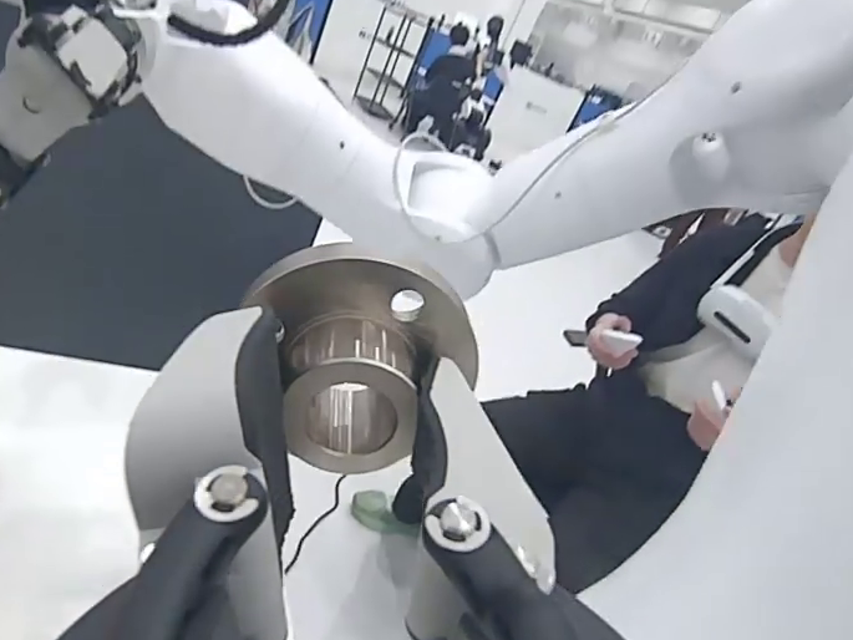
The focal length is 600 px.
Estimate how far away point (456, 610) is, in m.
0.086
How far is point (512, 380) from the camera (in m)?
2.578
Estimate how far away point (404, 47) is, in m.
5.498
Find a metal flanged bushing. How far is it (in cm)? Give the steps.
Position in the image: (365, 324)
Endpoints: (336, 244), (400, 457)
Apparent size = √((400 - 336)² + (457 - 244)²) = 222 px
Actual size ≈ 4.9 cm
Depth = focal length × actual size / apparent size = 600 × 4.9 / 222 = 13.2 cm
